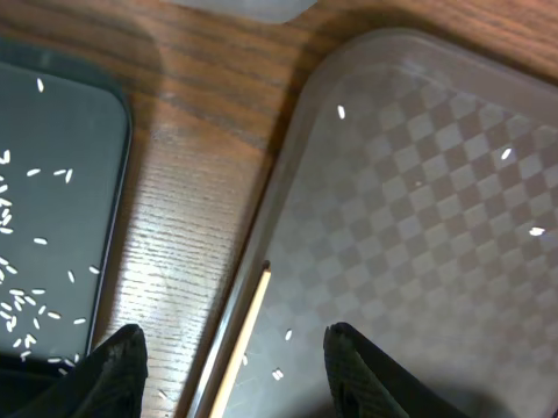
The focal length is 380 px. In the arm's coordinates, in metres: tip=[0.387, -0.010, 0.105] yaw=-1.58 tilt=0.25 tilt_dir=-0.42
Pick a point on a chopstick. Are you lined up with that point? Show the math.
Chopstick: pixel (235, 360)
Going straight down, the gripper lands at: (213, 225)
Error right in the image ≈ 0.013 m
Error up in the image ≈ -0.084 m
Image right, in the arm's axes = (cos(yaw), sin(yaw)) = (cos(-1.58), sin(-1.58)) = (-0.009, -1.000)
Image up, in the arm's axes = (-sin(yaw), cos(yaw)) = (1.000, -0.009)
Move = error right × image right + error up × image up = 0.013 × (-0.009, -1.000) + (-0.084) × (1.000, -0.009) = (-0.084, -0.012) m
Target = tip + move = (0.387, -0.010) + (-0.084, -0.012) = (0.303, -0.022) m
Distance to move = √((-0.084)² + (-0.012)²) = 0.085 m
Lined up (within 0.02 m)? 0.085 ≥ 0.02, so no
